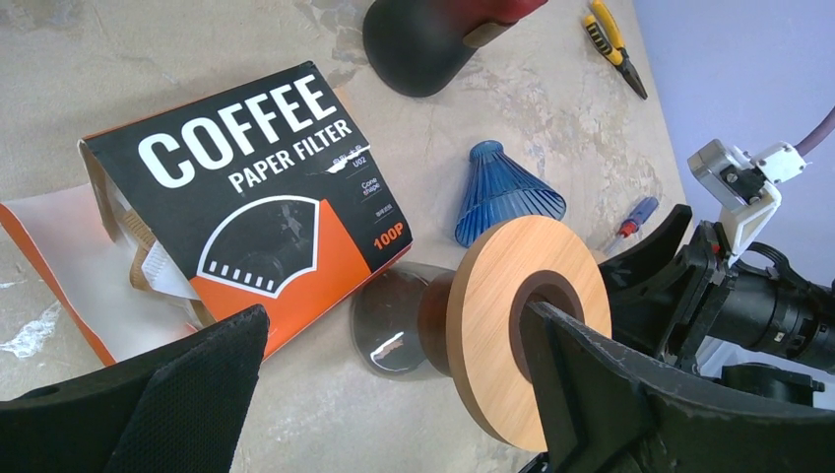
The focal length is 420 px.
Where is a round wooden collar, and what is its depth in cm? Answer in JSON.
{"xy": [529, 261], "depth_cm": 21.5}
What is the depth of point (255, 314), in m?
0.133
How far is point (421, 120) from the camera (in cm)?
37.3
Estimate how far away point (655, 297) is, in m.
0.307
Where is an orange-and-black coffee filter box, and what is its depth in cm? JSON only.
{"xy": [244, 172], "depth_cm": 22.7}
